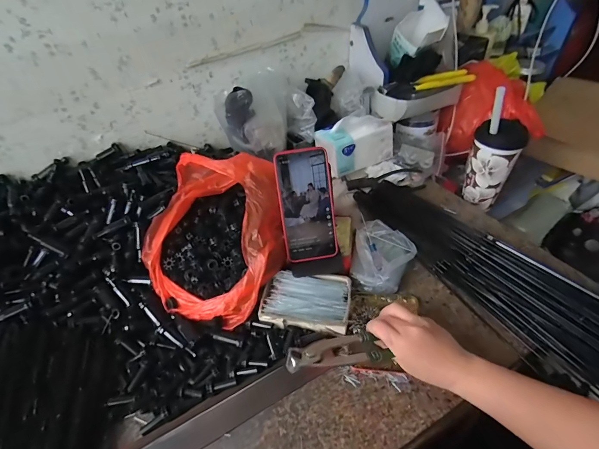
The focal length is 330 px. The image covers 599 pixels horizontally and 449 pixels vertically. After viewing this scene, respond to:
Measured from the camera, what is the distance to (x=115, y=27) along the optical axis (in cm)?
56.4

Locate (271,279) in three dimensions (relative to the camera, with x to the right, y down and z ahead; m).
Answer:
(-0.044, 0.087, 0.524)

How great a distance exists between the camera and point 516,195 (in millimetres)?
751

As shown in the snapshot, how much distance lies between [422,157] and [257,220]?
42.4 cm

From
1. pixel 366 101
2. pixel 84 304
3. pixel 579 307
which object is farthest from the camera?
pixel 366 101

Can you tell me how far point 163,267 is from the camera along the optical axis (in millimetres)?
510

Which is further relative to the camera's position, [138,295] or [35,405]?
[138,295]

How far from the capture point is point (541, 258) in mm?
551

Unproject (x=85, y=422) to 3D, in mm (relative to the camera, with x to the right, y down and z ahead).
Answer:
(-255, 237, 400)

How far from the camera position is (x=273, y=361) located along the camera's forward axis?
44.4 centimetres

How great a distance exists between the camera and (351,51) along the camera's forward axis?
2.609ft

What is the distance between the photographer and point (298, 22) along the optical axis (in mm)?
706

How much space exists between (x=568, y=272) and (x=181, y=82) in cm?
75.3

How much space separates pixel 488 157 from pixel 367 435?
513 mm

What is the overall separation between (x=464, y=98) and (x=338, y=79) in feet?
0.95

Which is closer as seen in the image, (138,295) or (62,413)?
(62,413)

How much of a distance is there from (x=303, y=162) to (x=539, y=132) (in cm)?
57.6

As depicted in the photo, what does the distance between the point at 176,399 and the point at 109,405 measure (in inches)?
3.23

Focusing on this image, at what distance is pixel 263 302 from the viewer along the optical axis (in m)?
0.49

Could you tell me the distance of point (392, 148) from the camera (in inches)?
28.61

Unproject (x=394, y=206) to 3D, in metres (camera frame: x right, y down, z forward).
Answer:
(0.184, -0.035, 0.652)

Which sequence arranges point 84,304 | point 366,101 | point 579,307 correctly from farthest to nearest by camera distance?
1. point 366,101
2. point 84,304
3. point 579,307
